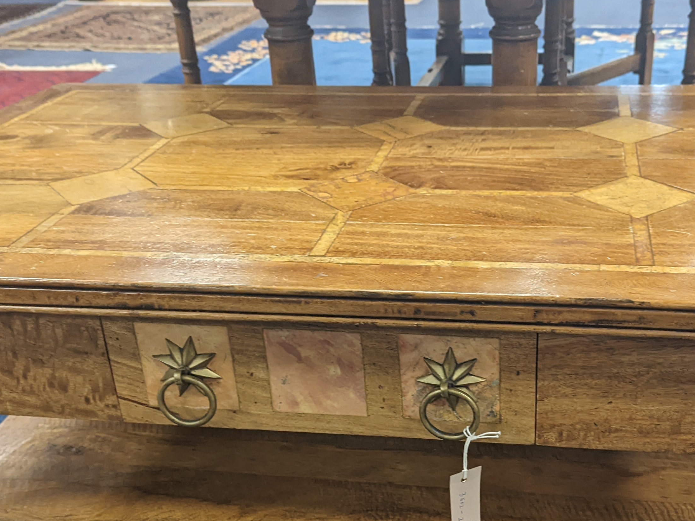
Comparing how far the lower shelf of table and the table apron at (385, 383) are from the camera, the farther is the lower shelf of table.
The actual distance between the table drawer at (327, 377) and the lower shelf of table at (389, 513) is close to 0.26 m.
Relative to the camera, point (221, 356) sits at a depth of 1.23 m.
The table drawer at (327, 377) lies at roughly 1.22 m from the camera.
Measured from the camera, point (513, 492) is 1.43 m away.
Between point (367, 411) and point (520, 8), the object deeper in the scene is point (520, 8).
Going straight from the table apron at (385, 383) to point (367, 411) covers 0.04 m.
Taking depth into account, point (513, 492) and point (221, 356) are 0.43 m apart.
